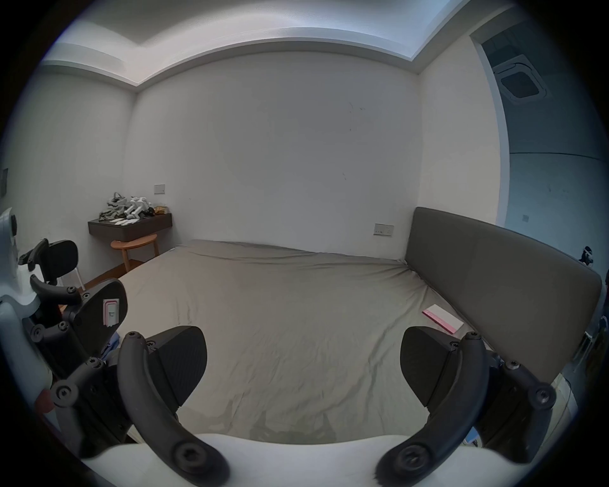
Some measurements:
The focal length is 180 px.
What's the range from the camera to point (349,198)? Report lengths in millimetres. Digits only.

1371

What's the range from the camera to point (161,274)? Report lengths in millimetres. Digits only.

848

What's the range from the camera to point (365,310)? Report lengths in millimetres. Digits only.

785

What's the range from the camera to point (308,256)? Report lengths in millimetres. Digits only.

1383

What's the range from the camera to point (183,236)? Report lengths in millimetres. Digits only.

1530

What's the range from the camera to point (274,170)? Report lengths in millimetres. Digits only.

1333

